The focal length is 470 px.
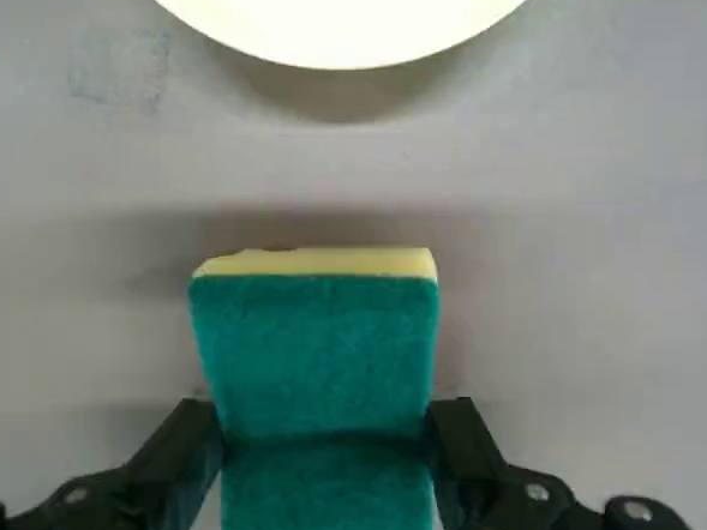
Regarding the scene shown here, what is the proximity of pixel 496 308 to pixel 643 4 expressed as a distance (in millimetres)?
103

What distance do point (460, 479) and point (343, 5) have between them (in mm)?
127

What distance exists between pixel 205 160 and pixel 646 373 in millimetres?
168

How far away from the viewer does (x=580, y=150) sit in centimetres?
14.5

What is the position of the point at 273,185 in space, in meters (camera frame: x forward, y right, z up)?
(0.148, -0.026, 0.025)

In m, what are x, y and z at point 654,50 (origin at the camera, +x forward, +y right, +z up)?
(0.139, 0.092, 0.065)

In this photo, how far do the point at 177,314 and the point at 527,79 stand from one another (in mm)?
136

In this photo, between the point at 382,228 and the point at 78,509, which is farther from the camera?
the point at 382,228

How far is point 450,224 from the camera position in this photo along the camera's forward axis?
151 mm

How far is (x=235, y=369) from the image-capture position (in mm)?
120

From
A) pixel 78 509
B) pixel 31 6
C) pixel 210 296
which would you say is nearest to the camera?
pixel 78 509

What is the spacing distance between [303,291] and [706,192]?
0.443ft

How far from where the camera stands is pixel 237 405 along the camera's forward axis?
0.123 m

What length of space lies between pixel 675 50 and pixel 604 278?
0.073m

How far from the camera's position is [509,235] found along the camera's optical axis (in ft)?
0.498

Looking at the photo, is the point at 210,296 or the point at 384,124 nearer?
the point at 210,296

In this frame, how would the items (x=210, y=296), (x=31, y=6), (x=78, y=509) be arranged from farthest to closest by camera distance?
(x=31, y=6) → (x=210, y=296) → (x=78, y=509)

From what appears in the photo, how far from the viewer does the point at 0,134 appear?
0.474ft

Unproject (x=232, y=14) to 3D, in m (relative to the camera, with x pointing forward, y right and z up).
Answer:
(0.120, -0.032, 0.065)

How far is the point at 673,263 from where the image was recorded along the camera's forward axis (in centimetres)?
15.4

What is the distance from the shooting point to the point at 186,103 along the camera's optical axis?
0.143 meters

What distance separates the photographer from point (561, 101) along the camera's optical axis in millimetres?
142

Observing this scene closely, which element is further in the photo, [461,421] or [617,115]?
[617,115]
